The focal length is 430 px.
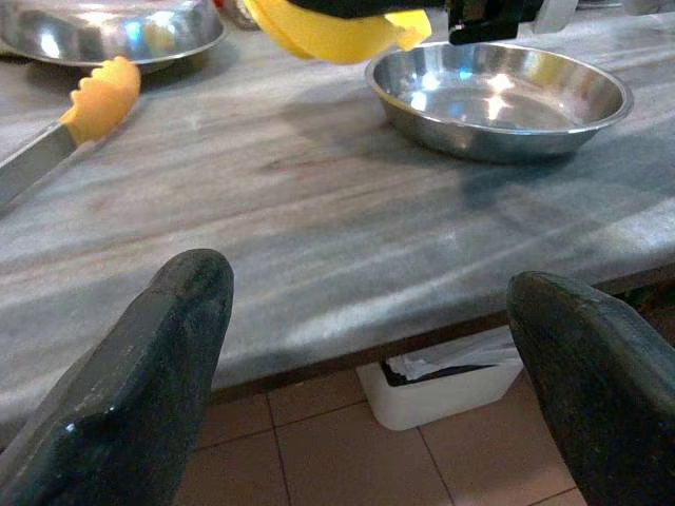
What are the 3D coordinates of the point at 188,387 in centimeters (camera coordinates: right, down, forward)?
(-2.6, 2.3, 7.3)

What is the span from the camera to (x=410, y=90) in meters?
0.292

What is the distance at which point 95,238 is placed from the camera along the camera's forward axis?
7.05 inches

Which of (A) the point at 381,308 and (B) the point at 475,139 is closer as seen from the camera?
(A) the point at 381,308

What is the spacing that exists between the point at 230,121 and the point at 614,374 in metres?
0.248

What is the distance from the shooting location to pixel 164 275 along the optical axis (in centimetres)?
8.2

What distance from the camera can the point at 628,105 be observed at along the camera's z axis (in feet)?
0.787

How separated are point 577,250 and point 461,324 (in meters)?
0.065

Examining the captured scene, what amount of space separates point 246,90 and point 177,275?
0.816 ft

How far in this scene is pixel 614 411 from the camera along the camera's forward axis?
0.065m

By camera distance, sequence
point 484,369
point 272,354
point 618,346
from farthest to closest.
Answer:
point 484,369 → point 272,354 → point 618,346

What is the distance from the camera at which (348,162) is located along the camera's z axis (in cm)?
22.9

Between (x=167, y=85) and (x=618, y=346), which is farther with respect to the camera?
(x=167, y=85)

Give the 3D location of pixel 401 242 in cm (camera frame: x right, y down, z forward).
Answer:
(2.5, -0.4, 18.1)

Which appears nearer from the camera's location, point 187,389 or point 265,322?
point 187,389

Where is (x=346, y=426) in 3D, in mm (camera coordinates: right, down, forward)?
(11, 359, 874)

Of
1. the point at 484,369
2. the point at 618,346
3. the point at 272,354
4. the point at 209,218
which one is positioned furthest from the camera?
the point at 484,369

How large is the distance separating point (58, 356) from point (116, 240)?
5.7 centimetres

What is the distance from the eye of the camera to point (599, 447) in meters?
0.068

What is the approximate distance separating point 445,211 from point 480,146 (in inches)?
2.36

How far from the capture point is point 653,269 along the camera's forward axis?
18.4cm

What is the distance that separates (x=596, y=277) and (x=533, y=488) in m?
0.787

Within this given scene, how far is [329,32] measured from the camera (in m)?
0.215
